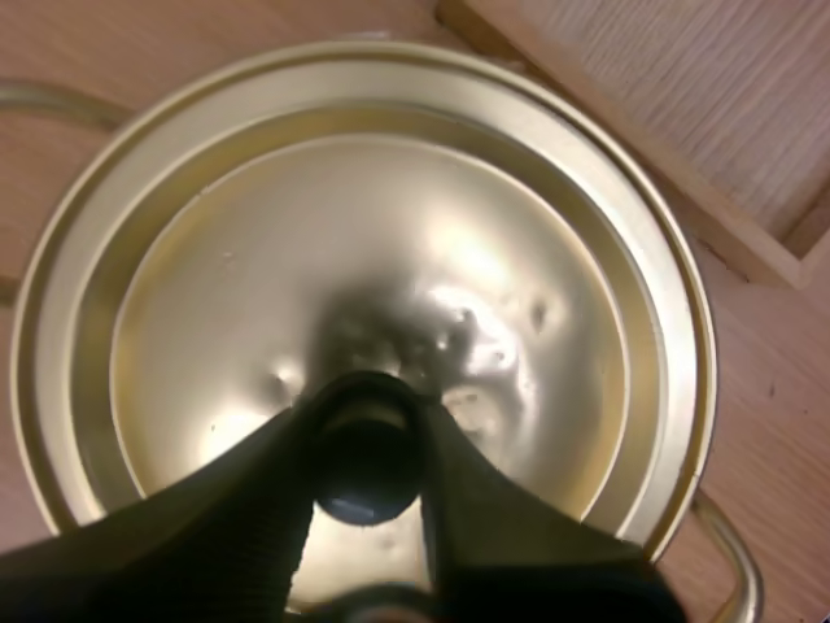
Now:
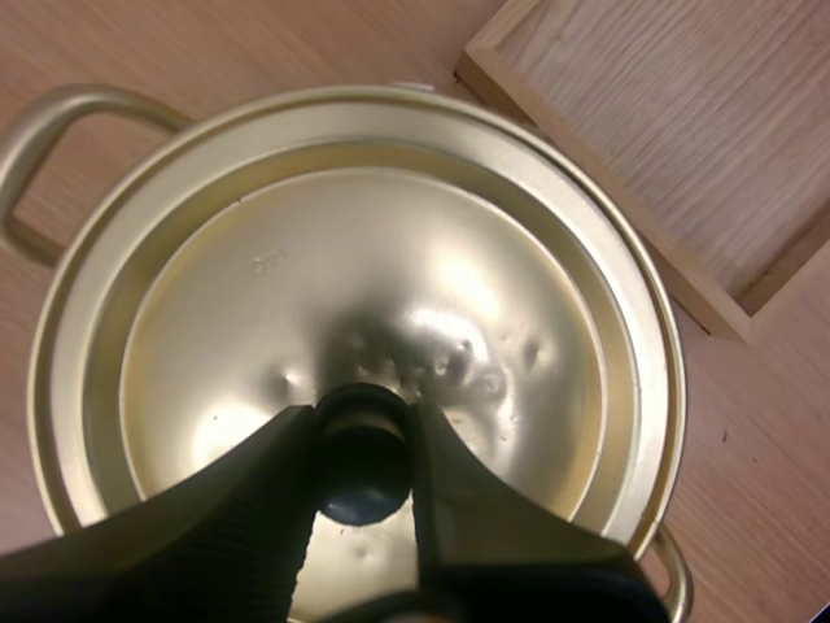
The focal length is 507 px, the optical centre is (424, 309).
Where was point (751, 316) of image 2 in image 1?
[800, 259]
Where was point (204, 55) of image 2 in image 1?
[146, 25]
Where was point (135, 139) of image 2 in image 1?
[85, 133]
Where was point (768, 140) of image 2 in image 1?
[812, 48]
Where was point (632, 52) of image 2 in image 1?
out of view
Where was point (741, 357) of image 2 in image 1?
[785, 303]
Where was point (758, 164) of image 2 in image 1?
[799, 79]
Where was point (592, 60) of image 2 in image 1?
out of view
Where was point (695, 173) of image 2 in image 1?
[725, 99]
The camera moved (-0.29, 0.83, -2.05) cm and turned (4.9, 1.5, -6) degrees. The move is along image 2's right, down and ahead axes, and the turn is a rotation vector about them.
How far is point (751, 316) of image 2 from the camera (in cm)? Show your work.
Same point in image 1: (800, 259)
Lens distortion: small
Without the rotation = (800, 259) rotated by (-4.9, -1.5, 6) degrees = (780, 341)
Disparity in x = 780 - 751 = 29 px
Pixels from centre = 780 - 424 = 356 px
Depth = (focal length * move right - pixels from centre * move ahead) / disparity = (507 * (-0.29) - 356 * (-2.05)) / 29 = (-147.03 - (-729.8)) / 29 = 582.77 / 29 = 20.1 cm
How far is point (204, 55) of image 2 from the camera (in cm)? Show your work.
Same point in image 1: (146, 25)
Lens distortion: small
Without the rotation = (146, 25) rotated by (-4.9, -1.5, 6) degrees = (170, 49)
Disparity in x = 170 - 204 = -34 px
Pixels from centre = 170 - 424 = -254 px
Depth = (focal length * move right - pixels from centre * move ahead) / disparity = (507 * (-0.29) - (-254) * (-2.05)) / (-34) = (-147.03 - 520.7) / (-34) = -667.73 / (-34) = 19.6 cm
